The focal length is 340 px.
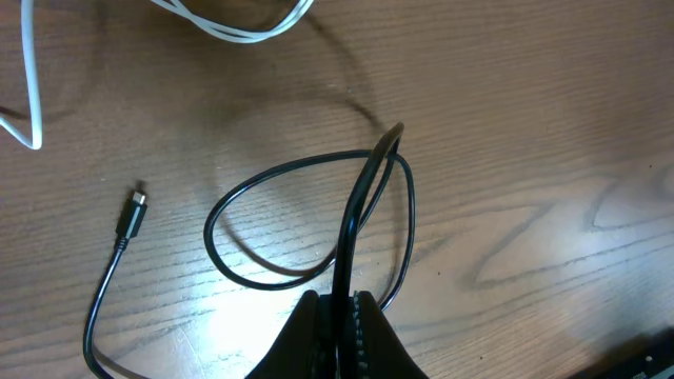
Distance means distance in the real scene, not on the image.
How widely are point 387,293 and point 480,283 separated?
89 millimetres

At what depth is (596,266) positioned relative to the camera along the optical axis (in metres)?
0.337

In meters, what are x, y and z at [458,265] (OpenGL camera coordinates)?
(0.098, -0.062, -0.280)

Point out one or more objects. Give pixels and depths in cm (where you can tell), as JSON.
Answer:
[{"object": "white cable", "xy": [238, 34]}, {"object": "black cable", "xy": [352, 221]}, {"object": "tabletop", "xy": [527, 159], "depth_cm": 28.7}]

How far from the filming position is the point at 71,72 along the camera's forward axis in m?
0.178

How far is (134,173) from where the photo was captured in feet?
0.638

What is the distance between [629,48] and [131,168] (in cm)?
41.4

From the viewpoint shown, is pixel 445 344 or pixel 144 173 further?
pixel 445 344

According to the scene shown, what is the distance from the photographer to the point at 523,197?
0.292m

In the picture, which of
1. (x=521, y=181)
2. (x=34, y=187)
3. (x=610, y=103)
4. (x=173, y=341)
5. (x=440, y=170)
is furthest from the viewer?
(x=610, y=103)

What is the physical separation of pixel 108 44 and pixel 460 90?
22.7 cm

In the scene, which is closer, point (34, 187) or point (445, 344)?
point (34, 187)

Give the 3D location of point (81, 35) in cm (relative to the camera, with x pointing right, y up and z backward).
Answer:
(-13.5, 8.1, -17.7)

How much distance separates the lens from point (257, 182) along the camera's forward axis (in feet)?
0.714

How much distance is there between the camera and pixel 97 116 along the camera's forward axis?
0.184m

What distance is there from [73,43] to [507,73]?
0.286 m

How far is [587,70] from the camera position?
0.294 metres

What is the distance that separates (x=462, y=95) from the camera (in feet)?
0.845
